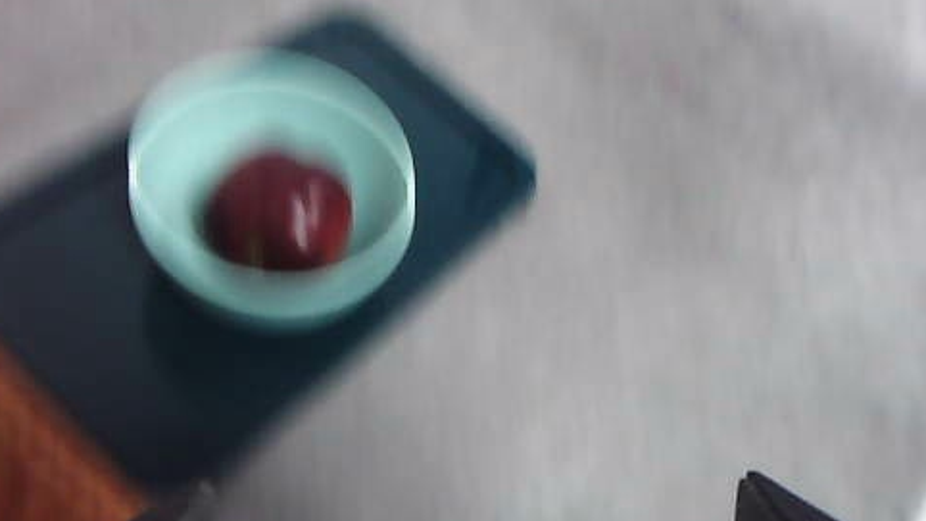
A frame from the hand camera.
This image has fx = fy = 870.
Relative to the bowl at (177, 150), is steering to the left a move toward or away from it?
toward
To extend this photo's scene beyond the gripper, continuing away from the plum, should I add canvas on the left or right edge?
right
